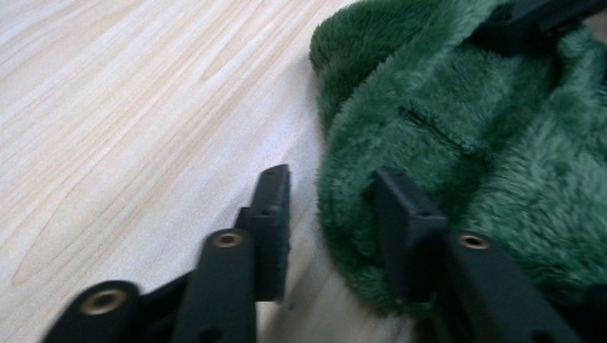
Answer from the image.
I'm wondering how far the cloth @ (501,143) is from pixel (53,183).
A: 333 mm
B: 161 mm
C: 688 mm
B

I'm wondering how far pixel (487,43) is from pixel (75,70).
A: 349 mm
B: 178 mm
B

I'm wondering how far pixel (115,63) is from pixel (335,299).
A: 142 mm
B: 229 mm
A

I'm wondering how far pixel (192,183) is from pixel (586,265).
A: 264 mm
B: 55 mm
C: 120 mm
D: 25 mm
C

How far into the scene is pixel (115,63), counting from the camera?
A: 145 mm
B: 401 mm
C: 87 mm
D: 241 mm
A

